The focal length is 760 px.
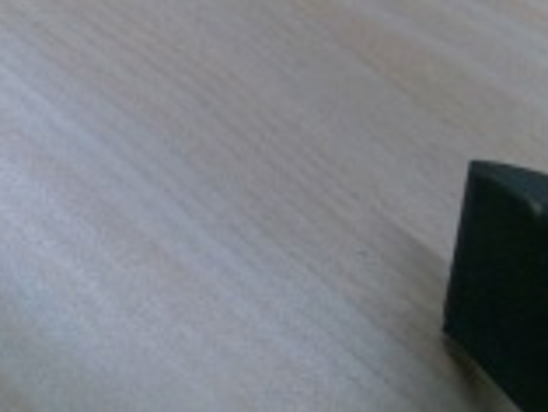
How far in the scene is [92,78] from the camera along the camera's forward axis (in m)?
0.119

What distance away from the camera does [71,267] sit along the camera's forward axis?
0.105 meters

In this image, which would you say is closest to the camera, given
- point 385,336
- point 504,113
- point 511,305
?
point 511,305

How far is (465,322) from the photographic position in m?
0.106

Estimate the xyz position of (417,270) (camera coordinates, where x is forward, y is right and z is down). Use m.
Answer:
(0.116, 0.019, 0.009)

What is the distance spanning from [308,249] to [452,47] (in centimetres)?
4.6

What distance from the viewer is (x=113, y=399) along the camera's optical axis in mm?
99

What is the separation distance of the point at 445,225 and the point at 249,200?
2.9 centimetres

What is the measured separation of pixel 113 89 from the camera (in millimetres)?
119

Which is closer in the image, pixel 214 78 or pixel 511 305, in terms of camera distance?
pixel 511 305

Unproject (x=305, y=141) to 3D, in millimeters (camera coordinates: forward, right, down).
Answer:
(122, 4, -10)

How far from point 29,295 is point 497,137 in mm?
76

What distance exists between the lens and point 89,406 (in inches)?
3.84

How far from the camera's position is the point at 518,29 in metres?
0.140

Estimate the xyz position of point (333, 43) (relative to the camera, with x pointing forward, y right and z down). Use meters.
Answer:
(0.131, 0.009, -0.027)

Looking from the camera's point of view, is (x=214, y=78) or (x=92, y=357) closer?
(x=92, y=357)

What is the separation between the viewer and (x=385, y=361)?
0.109 meters

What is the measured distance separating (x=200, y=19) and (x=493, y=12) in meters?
0.050

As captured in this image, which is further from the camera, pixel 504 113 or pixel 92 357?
pixel 504 113

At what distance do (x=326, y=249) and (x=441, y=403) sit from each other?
25mm

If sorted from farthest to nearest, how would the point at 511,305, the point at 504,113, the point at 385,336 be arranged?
the point at 504,113 → the point at 385,336 → the point at 511,305

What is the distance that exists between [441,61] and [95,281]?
68 millimetres

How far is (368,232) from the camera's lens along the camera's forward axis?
11.7 centimetres
